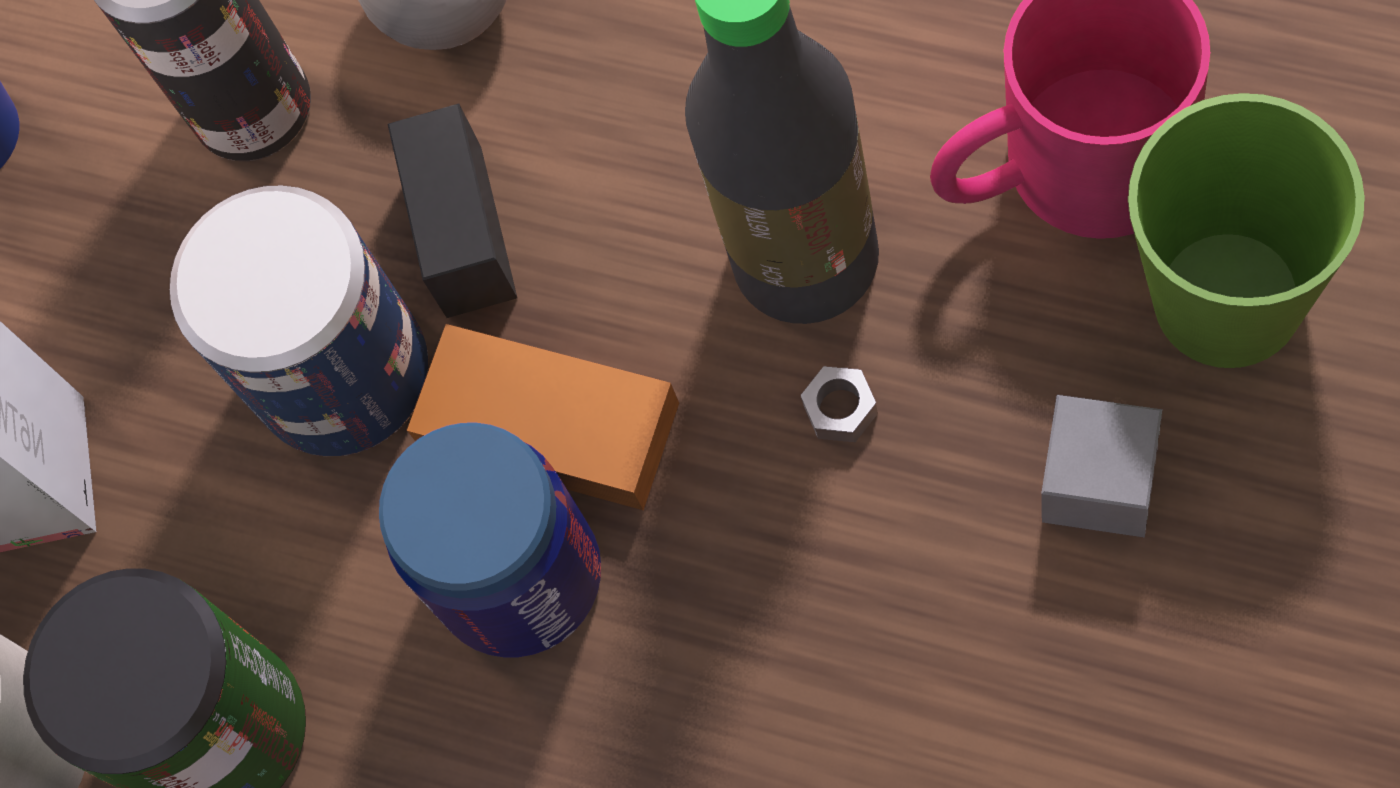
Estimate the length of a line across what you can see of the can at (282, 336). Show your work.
Actual size: about 7.1 cm
Endpoints: (226, 382), (376, 262)
Size in pixels = sqrt((376 - 226)^2 + (382 - 262)^2) = 192 px
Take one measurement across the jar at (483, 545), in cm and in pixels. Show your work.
Actual size: about 6.7 cm
Endpoints: (423, 602), (558, 476)
Size in pixels = sqrt((558 - 423)^2 + (602 - 476)^2) = 185 px
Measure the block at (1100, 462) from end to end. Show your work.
Actual size: about 5.1 cm
Endpoints: (1091, 529), (1109, 402)
Size in pixels = sqrt((1109 - 1091)^2 + (529 - 402)^2) = 128 px
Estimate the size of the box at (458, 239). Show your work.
Actual size: about 8.1 cm
Endpoints: (427, 112), (475, 309)
Size in pixels = sqrt((475 - 427)^2 + (309 - 112)^2) = 203 px
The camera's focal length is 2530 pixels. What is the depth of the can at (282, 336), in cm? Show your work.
Distance from the camera = focal length * actual size / size in pixels = 2530 * 7.1 / 192 = 93.6 cm
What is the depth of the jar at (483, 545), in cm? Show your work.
Distance from the camera = focal length * actual size / size in pixels = 2530 * 6.7 / 185 = 91.6 cm
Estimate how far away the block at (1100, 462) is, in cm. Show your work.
Distance from the camera = focal length * actual size / size in pixels = 2530 * 5.1 / 128 = 100.8 cm
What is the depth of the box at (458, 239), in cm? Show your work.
Distance from the camera = focal length * actual size / size in pixels = 2530 * 8.1 / 203 = 101.0 cm
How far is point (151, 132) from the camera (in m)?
1.083
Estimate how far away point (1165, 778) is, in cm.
93.6
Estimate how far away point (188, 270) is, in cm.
93.6
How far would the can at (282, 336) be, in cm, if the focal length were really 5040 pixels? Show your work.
Distance from the camera = focal length * actual size / size in pixels = 5040 * 7.1 / 192 = 186.4 cm
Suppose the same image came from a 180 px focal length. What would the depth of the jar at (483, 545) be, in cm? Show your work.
Distance from the camera = focal length * actual size / size in pixels = 180 * 6.7 / 185 = 6.5 cm
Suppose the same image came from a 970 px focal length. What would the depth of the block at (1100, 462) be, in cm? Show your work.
Distance from the camera = focal length * actual size / size in pixels = 970 * 5.1 / 128 = 38.6 cm
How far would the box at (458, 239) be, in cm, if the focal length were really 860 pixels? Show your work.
Distance from the camera = focal length * actual size / size in pixels = 860 * 8.1 / 203 = 34.3 cm
